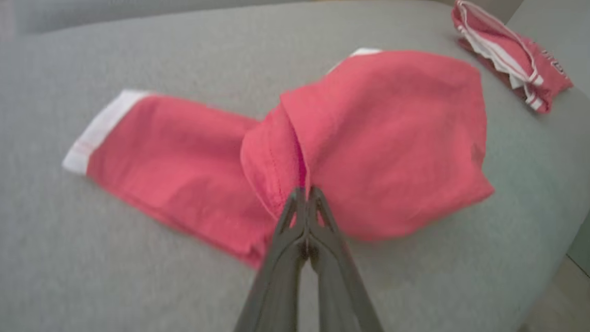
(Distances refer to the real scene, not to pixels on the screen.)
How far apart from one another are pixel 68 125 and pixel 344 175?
20.8 cm

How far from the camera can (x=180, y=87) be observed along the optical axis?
0.754 ft

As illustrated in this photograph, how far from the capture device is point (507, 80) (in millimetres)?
356

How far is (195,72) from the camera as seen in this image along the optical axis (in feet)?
0.805

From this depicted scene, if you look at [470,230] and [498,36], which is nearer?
[470,230]

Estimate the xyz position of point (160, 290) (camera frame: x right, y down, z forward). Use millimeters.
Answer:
(-75, 70, 140)

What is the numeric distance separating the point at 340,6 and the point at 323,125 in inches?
14.62

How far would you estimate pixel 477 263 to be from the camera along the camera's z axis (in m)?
0.192

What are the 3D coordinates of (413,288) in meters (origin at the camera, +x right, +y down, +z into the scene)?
(0.083, 0.086, 0.170)

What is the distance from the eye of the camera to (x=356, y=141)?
143mm

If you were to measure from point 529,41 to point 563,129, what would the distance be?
161 millimetres

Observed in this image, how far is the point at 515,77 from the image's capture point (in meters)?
0.330

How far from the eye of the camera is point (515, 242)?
0.699ft

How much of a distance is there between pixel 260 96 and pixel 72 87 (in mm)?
158

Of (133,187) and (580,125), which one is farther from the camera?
(580,125)

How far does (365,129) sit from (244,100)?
126mm

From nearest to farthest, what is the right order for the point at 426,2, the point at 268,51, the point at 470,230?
the point at 470,230 < the point at 268,51 < the point at 426,2

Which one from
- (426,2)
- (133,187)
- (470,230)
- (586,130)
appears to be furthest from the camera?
(426,2)

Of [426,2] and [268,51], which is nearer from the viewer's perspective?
[268,51]

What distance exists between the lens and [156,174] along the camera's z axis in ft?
0.539

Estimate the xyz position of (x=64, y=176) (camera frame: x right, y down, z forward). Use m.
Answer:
(-0.152, 0.007, 0.167)

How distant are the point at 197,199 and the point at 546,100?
1.428 ft

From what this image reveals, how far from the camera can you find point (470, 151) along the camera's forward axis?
17.1 centimetres
